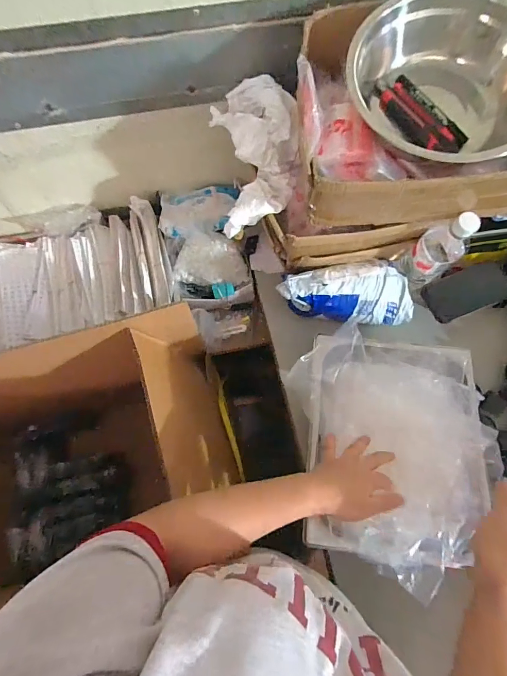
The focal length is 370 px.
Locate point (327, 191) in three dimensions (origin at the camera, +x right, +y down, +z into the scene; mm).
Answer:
(96, -189, 473)

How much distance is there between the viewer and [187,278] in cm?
73.8

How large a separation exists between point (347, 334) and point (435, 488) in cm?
25.1

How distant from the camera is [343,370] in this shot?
0.57 metres

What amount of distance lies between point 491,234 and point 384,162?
352 mm

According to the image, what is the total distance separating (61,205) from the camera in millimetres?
756

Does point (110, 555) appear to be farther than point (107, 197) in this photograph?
No

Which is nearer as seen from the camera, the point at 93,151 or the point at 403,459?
the point at 403,459

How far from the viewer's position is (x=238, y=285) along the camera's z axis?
2.478ft

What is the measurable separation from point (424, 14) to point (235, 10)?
0.26 metres

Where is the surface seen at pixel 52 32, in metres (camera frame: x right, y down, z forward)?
(-0.280, -0.424, 0.508)

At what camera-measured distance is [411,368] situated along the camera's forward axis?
57.2 centimetres

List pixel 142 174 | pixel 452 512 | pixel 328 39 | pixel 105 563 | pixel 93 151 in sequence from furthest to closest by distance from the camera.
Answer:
pixel 142 174, pixel 93 151, pixel 328 39, pixel 452 512, pixel 105 563

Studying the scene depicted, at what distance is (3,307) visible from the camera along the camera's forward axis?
704 mm

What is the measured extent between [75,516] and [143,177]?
732 millimetres

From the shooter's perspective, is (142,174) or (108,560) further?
(142,174)

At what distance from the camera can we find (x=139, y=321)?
597mm

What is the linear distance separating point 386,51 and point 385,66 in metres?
0.01

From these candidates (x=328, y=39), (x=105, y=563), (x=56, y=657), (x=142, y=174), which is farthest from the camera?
(x=142, y=174)

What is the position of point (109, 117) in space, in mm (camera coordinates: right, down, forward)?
(-248, -380, 629)

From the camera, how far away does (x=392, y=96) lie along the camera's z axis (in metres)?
0.52

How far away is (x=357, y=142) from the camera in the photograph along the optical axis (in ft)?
1.64

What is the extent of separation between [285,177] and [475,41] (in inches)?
11.35
